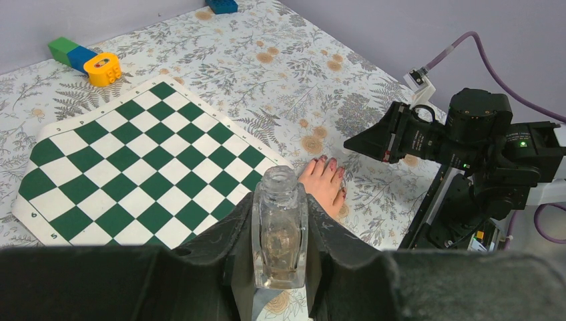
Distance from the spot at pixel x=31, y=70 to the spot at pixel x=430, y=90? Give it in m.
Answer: They're about 0.692 m apart.
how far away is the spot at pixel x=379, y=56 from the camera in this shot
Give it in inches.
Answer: 31.4 in.
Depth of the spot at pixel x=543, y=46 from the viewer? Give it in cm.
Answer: 58.5 cm, roughly.
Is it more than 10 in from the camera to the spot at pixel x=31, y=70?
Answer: Yes.
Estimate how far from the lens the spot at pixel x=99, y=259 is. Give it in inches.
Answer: 1.3 in.
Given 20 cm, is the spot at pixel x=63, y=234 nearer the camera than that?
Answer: No.
